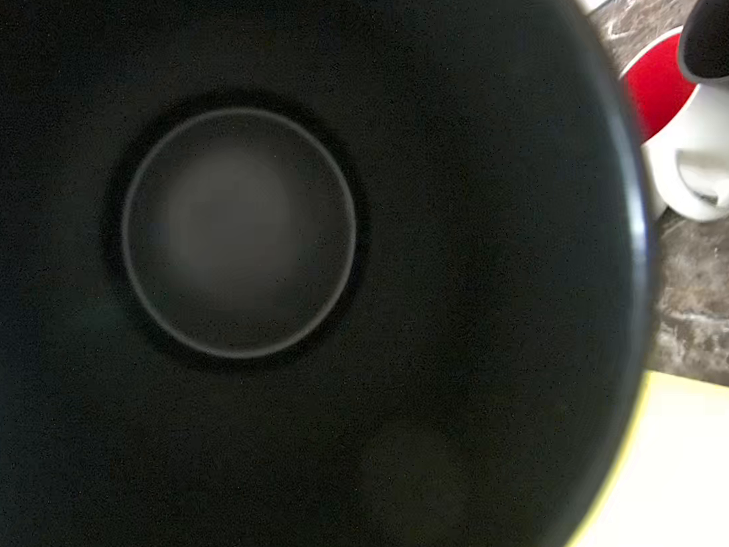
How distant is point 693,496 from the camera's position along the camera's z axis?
31.7 cm

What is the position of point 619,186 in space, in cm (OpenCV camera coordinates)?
(3.1, -1.1, 6.4)

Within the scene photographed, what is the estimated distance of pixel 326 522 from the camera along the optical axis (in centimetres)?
7.9

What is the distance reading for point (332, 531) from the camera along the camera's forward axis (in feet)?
0.25

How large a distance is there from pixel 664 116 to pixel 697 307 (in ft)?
0.44

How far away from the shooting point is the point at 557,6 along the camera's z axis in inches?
2.36

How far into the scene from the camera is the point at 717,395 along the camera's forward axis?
1.047 ft

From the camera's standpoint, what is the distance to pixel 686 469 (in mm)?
325

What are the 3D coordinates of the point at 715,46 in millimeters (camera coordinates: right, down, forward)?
(200, -126, 299)

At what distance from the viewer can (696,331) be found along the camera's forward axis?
0.35m

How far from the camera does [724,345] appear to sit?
334 millimetres

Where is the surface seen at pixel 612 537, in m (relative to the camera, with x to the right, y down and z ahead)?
(0.158, 0.163, 0.353)

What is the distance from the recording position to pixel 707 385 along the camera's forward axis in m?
0.33
